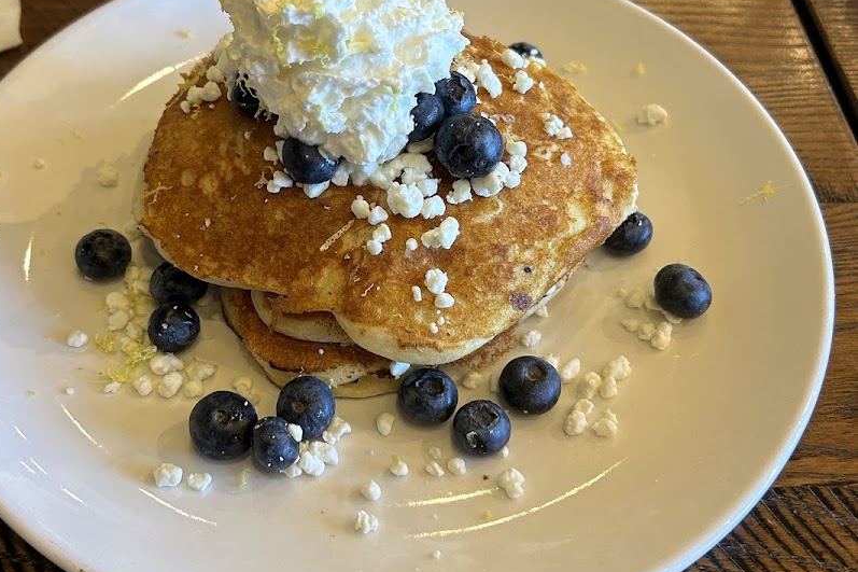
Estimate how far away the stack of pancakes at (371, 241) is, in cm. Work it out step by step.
Endpoints: (141, 206), (635, 206)
Real size ≈ 13.7 cm
Size in pixels = 635 − 141 = 494 px
Focal length ≈ 1080 px
Distance = focal length × real size / size in pixels = 1080 × 13.7 / 494 = 30.0 cm
